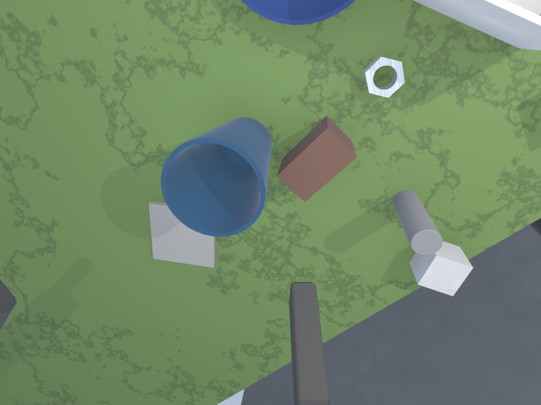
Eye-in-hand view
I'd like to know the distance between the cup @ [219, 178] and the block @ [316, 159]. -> roughly 7.9 centimetres
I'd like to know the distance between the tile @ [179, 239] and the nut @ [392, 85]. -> roughly 23.9 centimetres
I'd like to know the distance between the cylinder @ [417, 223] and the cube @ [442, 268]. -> roughly 7.2 centimetres
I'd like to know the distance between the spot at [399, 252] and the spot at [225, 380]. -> roughly 27.7 centimetres
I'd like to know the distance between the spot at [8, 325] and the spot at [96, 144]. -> roughly 30.6 centimetres
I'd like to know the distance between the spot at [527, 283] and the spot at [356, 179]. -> roughly 53.2 centimetres
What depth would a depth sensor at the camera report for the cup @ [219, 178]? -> roughly 28.1 centimetres
